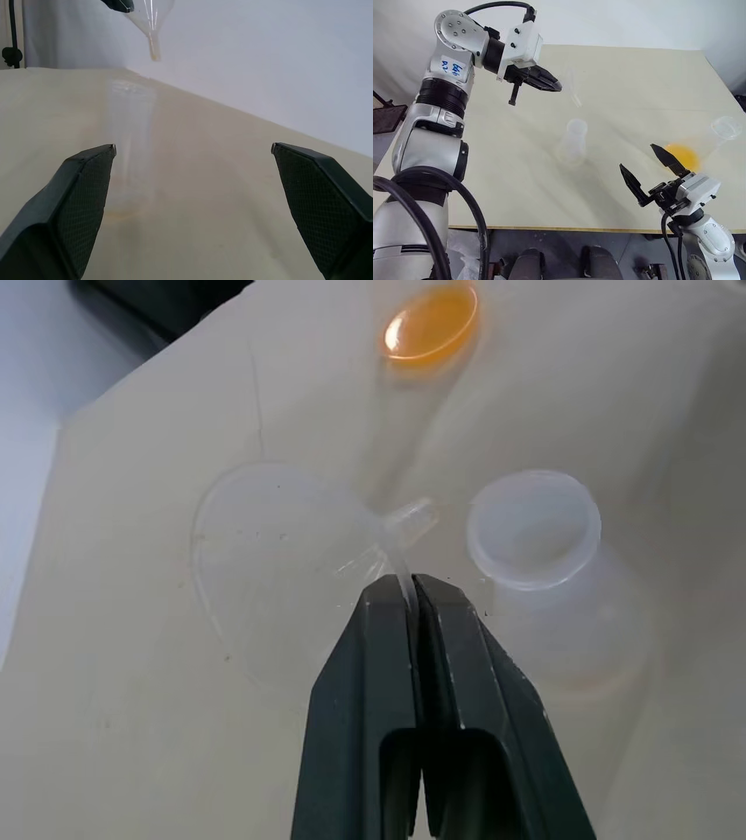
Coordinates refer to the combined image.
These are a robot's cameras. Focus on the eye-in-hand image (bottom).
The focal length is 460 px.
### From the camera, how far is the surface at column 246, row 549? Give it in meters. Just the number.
0.137

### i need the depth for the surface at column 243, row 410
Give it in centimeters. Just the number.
44.2

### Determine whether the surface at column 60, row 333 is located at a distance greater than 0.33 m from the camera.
Yes.

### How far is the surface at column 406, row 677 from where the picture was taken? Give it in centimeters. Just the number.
6.4

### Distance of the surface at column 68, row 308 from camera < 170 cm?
Yes.

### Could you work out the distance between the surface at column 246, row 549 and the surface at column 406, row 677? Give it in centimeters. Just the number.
8.7

